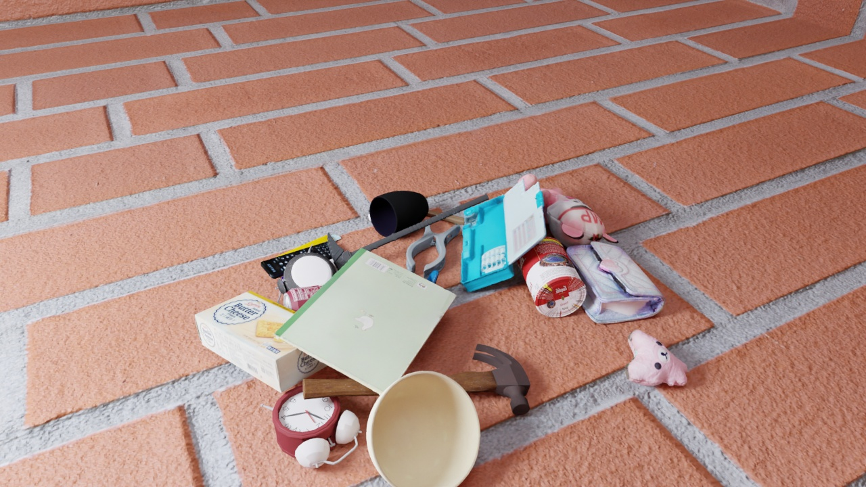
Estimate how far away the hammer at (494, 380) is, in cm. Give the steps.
Opposite edges: (302, 382), (528, 400)
Physical span across the line of sight: about 31.9 cm
Span in pixels = sqrt((528 - 302)^2 + (400 - 382)^2) = 227 px
Focal length: about 620 px
Distance = focal length * physical span / span in pixels = 620 * 31.9 / 227 = 87.1 cm
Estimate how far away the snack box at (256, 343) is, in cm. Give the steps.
Opposite edges: (208, 308), (315, 373)
Physical span across the line of sight: about 18.7 cm
Span in pixels = sqrt((315 - 208)^2 + (373 - 308)^2) = 125 px
Distance = focal length * physical span / span in pixels = 620 * 18.7 / 125 = 92.8 cm
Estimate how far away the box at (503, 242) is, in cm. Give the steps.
Opposite edges: (536, 183), (467, 291)
Physical span across the line of sight: about 23.4 cm
Span in pixels = sqrt((536 - 467)^2 + (291 - 183)^2) = 128 px
Distance = focal length * physical span / span in pixels = 620 * 23.4 / 128 = 113.3 cm
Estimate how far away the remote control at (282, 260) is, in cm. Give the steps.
Opposite edges: (265, 271), (330, 249)
Physical span across the line of sight: about 12.5 cm
Span in pixels = sqrt((330 - 265)^2 + (271 - 249)^2) = 69 px
Distance = focal length * physical span / span in pixels = 620 * 12.5 / 69 = 112.3 cm
